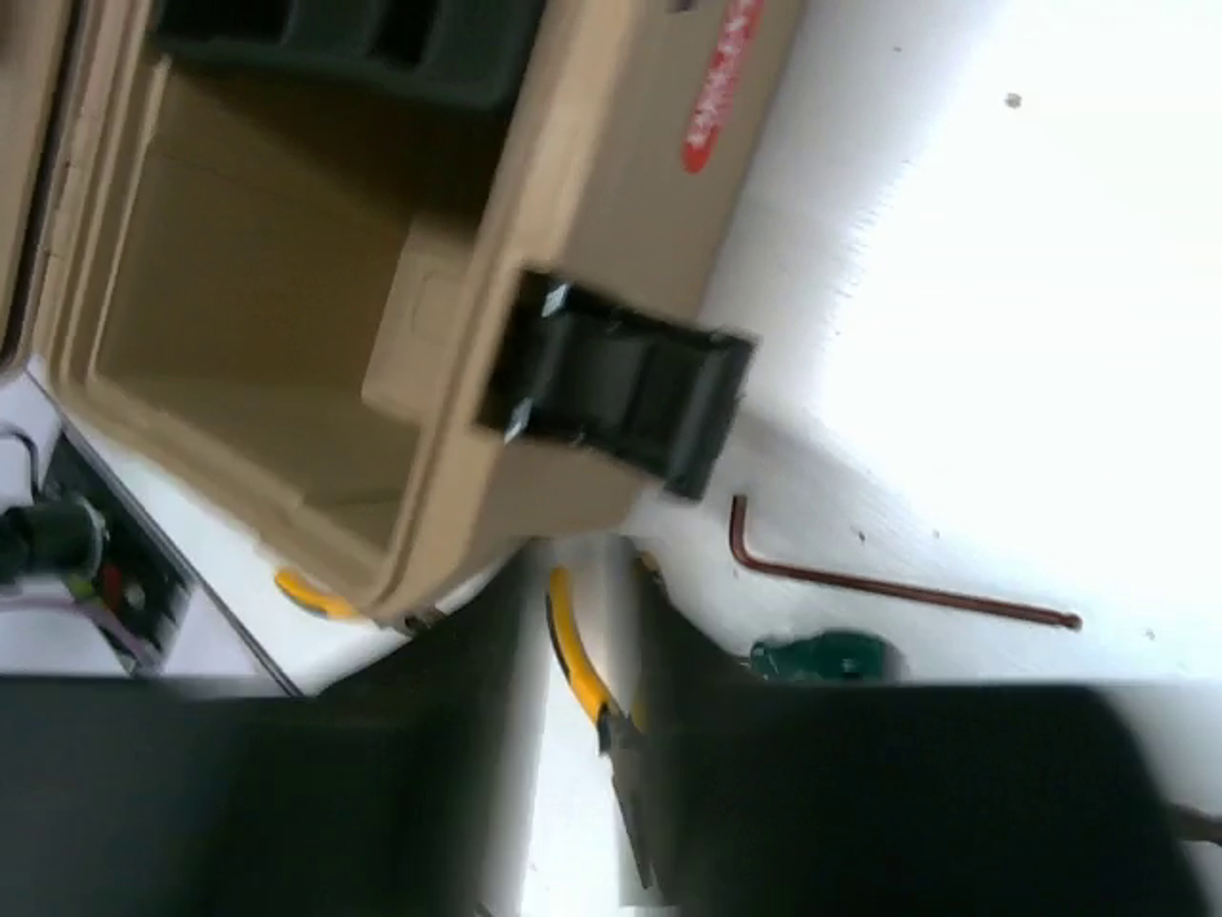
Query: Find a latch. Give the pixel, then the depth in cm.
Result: column 611, row 392, 22.0 cm
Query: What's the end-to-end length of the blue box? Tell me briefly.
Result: This photo doesn't show any blue box.
